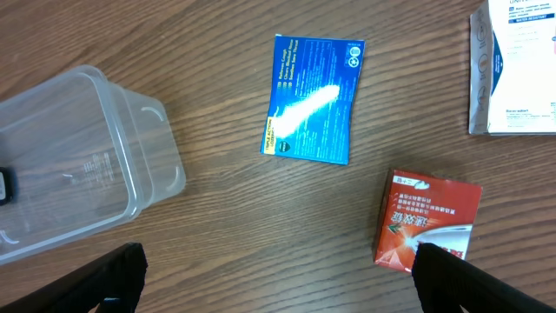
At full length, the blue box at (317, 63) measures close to 0.11 m.
